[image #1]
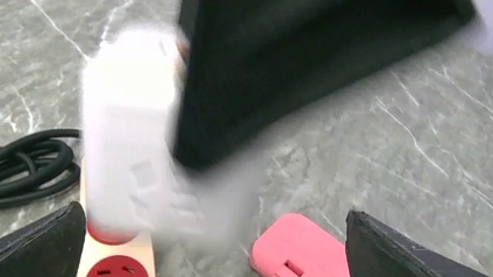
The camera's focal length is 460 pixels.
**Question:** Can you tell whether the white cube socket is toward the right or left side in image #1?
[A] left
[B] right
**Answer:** A

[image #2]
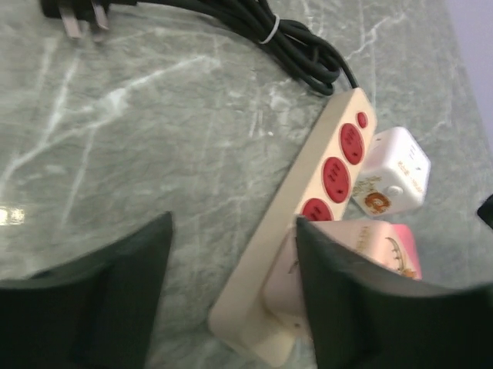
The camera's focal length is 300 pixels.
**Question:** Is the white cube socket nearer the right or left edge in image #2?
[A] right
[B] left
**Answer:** A

